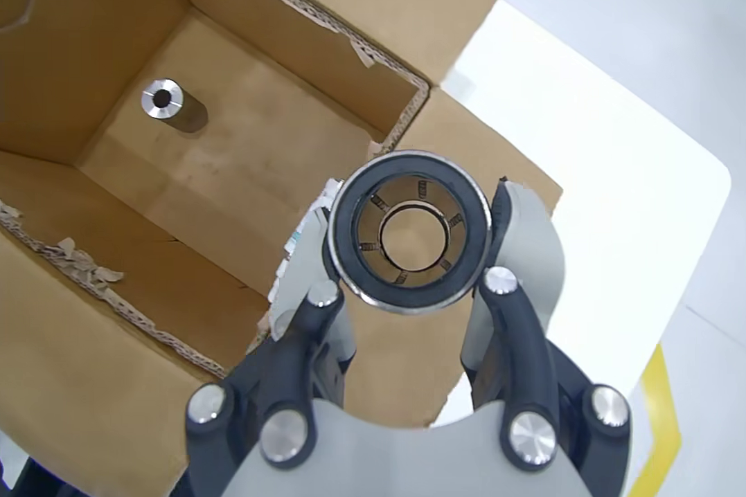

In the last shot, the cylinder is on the left.
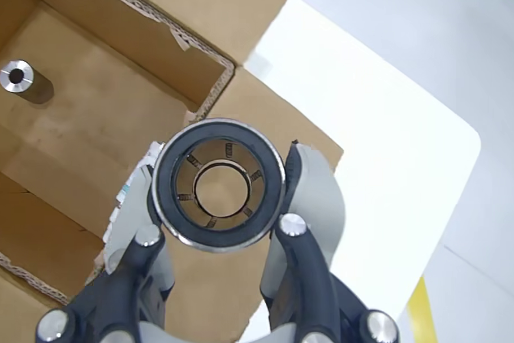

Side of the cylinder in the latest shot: left.
